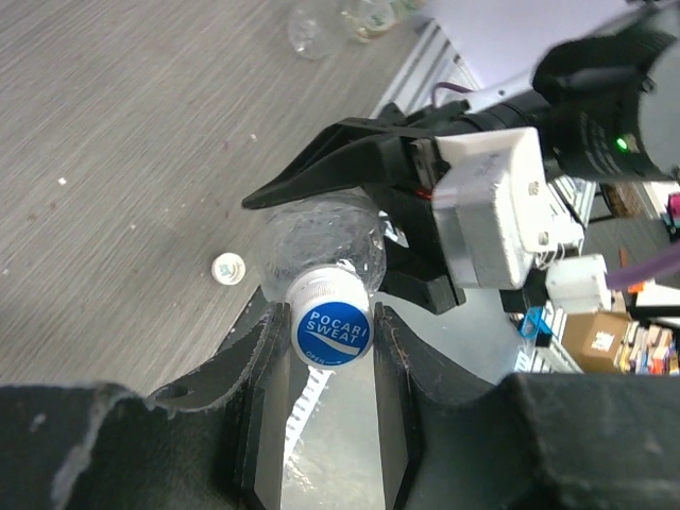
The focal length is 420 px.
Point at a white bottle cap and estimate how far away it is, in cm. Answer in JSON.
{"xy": [332, 335], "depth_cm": 13.7}
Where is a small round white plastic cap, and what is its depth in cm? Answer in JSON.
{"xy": [227, 266], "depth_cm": 40.4}
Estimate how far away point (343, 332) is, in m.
0.137
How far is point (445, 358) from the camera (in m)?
0.090
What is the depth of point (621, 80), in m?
0.169
